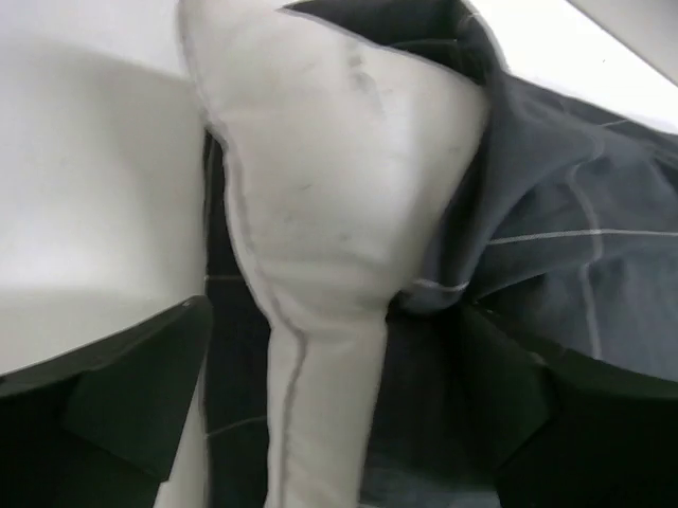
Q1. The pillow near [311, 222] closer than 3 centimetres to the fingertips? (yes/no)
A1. no

